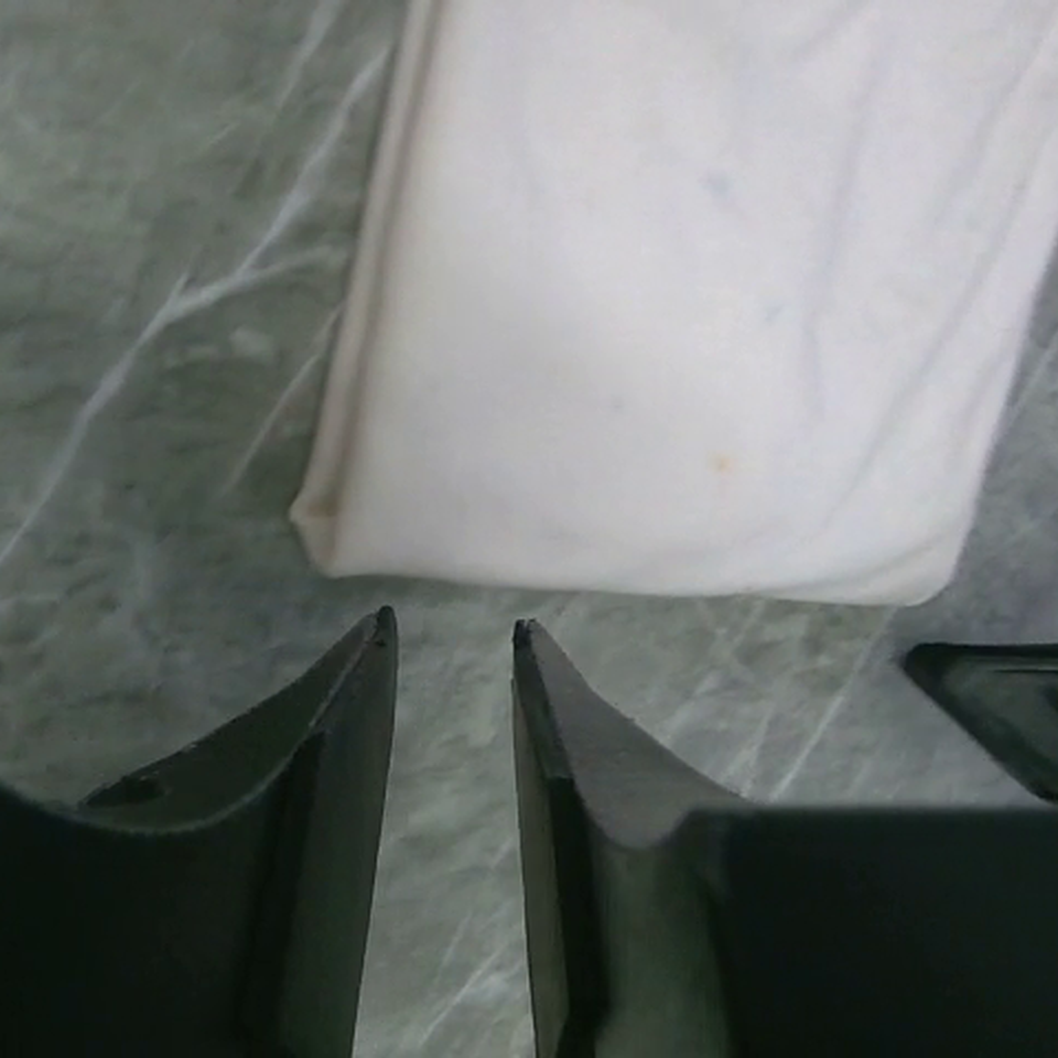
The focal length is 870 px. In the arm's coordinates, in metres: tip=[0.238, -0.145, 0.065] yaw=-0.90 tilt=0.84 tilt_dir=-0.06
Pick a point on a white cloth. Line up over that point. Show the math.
White cloth: at (699, 270)
Where the gripper would land: (345, 571)
Offset right in the image ≈ 0.095 m
Offset up in the image ≈ 0.061 m
Image right, in the arm's axes = (cos(yaw), sin(yaw)) = (cos(-0.90), sin(-0.90)) = (0.622, -0.783)
Image up, in the arm's axes = (-sin(yaw), cos(yaw)) = (0.783, 0.622)
Move = offset right * image right + offset up * image up = 0.095 * (0.622, -0.783) + 0.061 * (0.783, 0.622) = (0.107, -0.036) m
New position = tip + move = (0.238, -0.145) + (0.107, -0.036) = (0.345, -0.181) m
Distance to move = sqrt(0.107^2 + (-0.036)^2) = 0.113 m
Lined up before the move (within 0.02 m)? 0.113 >= 0.02, so no
